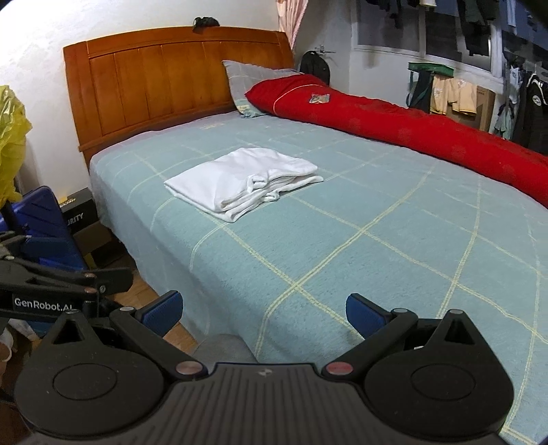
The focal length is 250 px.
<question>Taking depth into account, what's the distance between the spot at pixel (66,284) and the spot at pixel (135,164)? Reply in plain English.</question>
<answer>The distance from the spot at pixel (66,284) to the spot at pixel (135,164) is 70.3 centimeters.</answer>
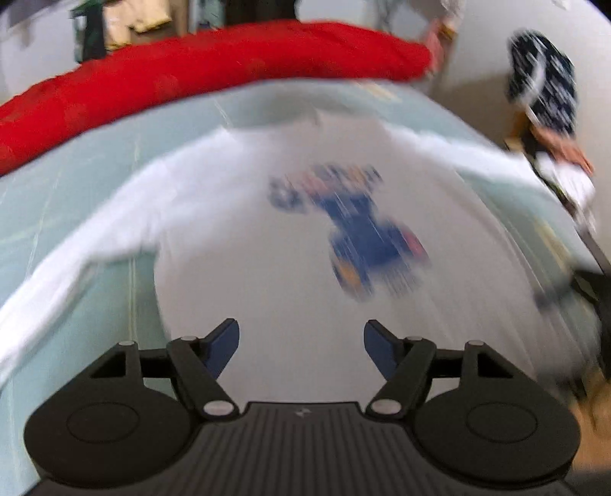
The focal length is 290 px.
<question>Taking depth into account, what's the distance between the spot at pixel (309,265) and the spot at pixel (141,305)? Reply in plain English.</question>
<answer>The distance from the spot at pixel (309,265) to the spot at pixel (141,305) is 16.1 centimeters.</answer>
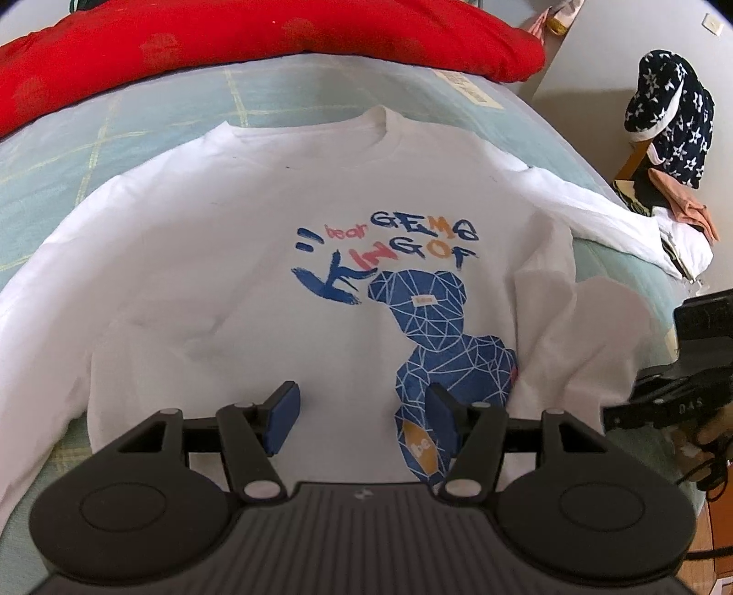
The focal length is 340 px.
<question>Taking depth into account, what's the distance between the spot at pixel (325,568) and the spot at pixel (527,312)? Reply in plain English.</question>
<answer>The distance from the spot at pixel (325,568) to the spot at pixel (527,312) is 24.0 centimeters.</answer>
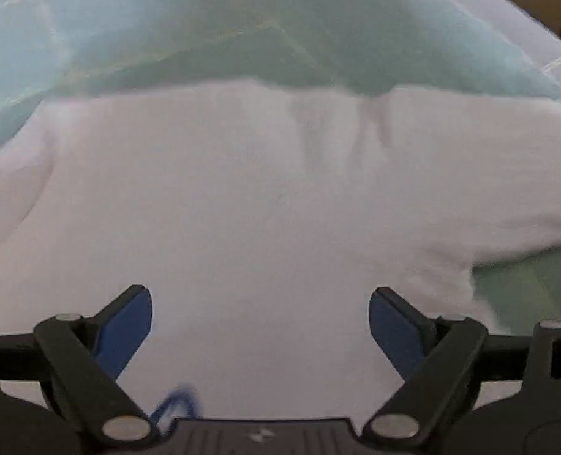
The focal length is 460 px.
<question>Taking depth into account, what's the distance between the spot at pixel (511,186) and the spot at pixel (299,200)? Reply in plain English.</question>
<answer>The distance from the spot at pixel (511,186) to the spot at pixel (299,200) is 13.9 centimeters.</answer>
